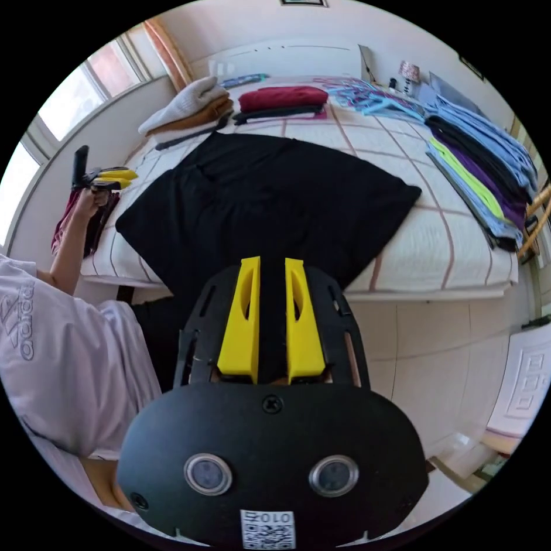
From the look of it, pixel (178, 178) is 37.1 cm from the camera.
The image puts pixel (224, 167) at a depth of 36.8 cm.
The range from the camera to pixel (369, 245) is 26.0 cm.
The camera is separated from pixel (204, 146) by 43.6 cm.
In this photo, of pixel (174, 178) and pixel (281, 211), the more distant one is pixel (174, 178).
